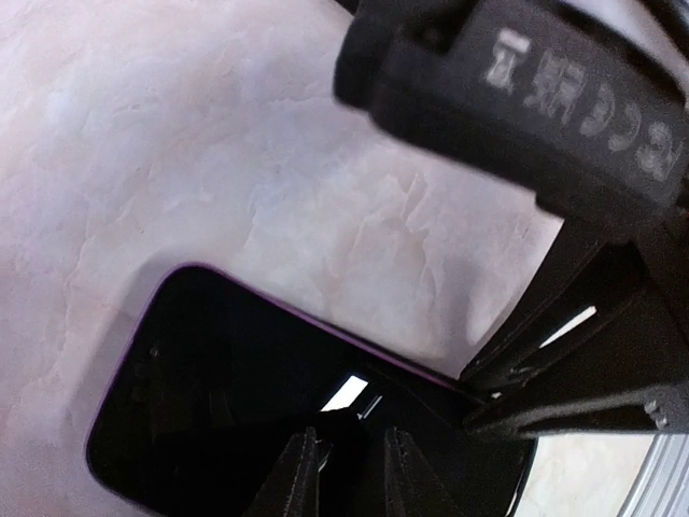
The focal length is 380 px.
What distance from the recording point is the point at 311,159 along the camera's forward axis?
0.139m

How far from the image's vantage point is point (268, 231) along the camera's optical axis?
5.02 inches

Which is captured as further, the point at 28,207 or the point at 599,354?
the point at 28,207

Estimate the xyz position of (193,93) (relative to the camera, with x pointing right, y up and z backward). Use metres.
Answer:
(-0.059, 0.065, -0.131)

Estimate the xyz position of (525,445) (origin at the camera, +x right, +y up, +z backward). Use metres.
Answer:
(0.067, -0.069, -0.119)

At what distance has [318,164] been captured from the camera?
0.456ft

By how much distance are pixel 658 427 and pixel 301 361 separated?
0.109m

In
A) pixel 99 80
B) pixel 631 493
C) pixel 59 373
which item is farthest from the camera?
pixel 631 493

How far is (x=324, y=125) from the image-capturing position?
0.144 metres

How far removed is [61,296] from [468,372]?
0.453ft

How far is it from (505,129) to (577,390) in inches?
2.71

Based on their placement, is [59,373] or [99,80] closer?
[59,373]

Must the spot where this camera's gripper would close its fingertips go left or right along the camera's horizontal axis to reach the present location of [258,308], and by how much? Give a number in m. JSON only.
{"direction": "left", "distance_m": 0.025}

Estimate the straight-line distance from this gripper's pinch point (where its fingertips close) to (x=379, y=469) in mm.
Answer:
18

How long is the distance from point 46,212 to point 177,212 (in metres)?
0.050

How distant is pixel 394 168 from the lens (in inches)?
5.87

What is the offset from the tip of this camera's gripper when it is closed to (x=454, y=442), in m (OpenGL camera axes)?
(0.035, -0.009, -0.018)

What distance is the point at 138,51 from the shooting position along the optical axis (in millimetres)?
128

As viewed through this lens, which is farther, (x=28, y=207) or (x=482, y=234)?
(x=482, y=234)

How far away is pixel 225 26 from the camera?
0.468 ft

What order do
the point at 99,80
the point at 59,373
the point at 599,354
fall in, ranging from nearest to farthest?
the point at 599,354 → the point at 59,373 → the point at 99,80

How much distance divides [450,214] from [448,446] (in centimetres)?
9.0

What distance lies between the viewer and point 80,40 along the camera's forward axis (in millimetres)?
120

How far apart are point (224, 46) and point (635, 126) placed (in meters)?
0.157

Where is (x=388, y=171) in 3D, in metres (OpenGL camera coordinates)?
(0.017, 0.035, -0.148)

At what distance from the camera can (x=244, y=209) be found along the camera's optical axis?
4.99 inches

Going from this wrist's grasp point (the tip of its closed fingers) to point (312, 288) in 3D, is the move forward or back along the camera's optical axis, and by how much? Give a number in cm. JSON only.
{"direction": "forward", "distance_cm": 3.3}
